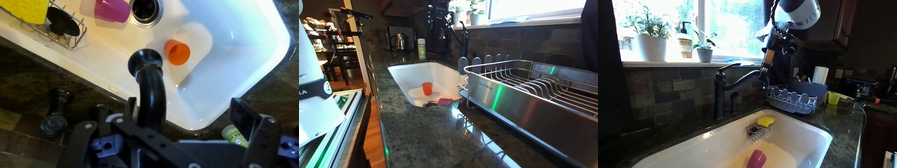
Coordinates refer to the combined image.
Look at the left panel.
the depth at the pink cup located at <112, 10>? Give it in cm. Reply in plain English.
The estimated depth of the pink cup located at <112, 10> from the camera is 46.0 centimetres.
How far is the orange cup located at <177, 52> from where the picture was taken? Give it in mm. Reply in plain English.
The orange cup located at <177, 52> sits 555 millimetres from the camera.
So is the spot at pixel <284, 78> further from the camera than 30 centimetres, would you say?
Yes
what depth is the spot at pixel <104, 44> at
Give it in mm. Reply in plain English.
The distance between the lens and the spot at pixel <104, 44> is 531 millimetres.
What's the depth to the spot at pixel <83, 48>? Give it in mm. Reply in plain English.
Looking through the camera, the spot at pixel <83, 48> is about 442 millimetres away.
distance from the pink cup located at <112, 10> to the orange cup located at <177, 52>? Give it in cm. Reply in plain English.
The distance of the pink cup located at <112, 10> from the orange cup located at <177, 52> is about 23.2 centimetres.
